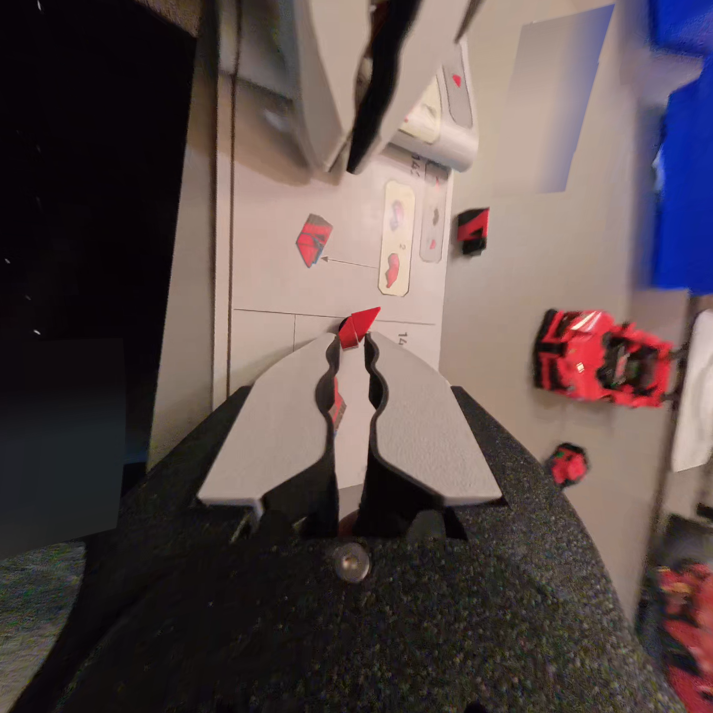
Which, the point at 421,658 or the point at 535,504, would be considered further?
the point at 535,504

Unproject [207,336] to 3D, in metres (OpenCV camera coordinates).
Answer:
(-0.062, -0.008, 0.124)

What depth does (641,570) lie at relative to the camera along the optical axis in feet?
1.308

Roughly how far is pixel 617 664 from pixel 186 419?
0.441 ft

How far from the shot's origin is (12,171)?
95 millimetres

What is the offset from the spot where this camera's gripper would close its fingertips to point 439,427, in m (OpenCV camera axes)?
(0.024, 0.028, -0.064)

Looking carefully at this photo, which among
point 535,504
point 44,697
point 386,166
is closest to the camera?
point 44,697

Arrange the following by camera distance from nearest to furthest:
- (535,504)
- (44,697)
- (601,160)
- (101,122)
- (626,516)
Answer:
(44,697) < (535,504) < (101,122) < (601,160) < (626,516)

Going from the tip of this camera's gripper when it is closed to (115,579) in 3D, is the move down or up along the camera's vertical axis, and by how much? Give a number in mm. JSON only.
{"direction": "down", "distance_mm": 47}

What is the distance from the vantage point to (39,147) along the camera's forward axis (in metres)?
0.097

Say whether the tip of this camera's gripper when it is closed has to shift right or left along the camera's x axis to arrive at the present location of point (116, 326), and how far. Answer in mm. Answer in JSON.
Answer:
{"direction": "left", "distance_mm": 88}

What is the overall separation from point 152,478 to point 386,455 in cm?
5.3

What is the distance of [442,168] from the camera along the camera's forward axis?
6.78 inches

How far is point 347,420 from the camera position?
159mm

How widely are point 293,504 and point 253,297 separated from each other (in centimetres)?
9.1

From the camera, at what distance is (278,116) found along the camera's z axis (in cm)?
12.8

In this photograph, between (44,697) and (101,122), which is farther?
(101,122)

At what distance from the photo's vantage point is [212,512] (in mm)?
61

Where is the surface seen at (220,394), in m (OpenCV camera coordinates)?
(-0.058, 0.016, 0.127)

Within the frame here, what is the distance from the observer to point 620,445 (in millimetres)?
328

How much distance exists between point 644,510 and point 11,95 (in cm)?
62.2

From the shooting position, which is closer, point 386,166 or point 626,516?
point 386,166

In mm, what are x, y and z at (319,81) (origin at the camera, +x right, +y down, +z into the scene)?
(-12, -91, 99)

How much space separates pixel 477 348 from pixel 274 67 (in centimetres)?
18.1

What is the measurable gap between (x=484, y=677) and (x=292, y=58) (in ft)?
0.512

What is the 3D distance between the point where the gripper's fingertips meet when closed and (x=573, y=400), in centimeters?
24.0

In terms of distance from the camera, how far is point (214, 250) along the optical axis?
122 mm
